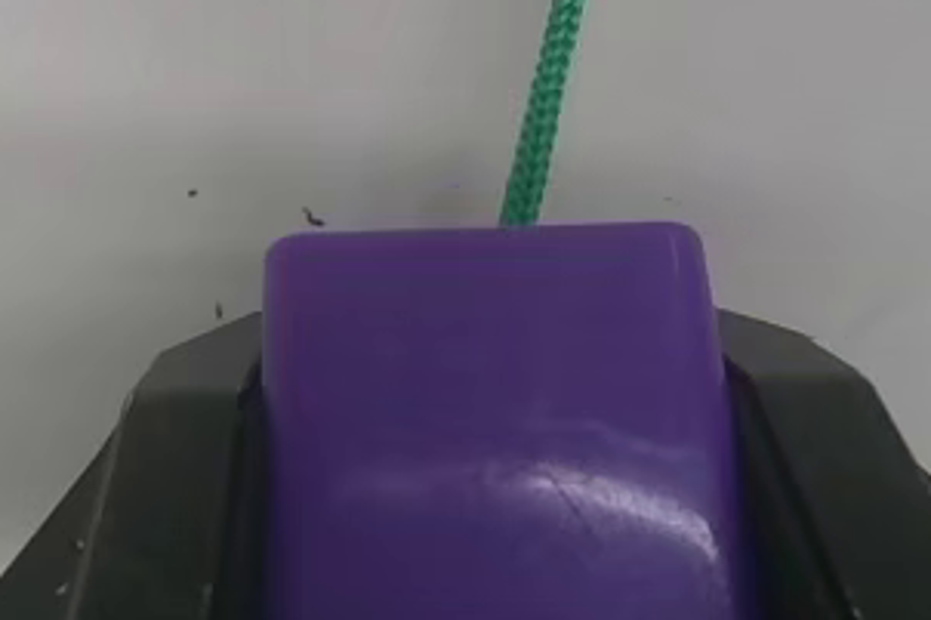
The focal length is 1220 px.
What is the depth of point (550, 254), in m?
0.08
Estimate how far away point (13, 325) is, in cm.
11.5
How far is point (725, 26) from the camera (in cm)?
10.7
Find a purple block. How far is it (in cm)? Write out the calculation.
Pixel: (500, 448)
Edge pixels: (271, 473), (727, 456)
Size in pixels = √((727 - 271)² + (473 - 456)²) = 456 px
True size ≈ 2.7 cm
Distance from the camera = focal length · true size / size in pixels = 1220 · 2.7 / 456 = 7.2 cm
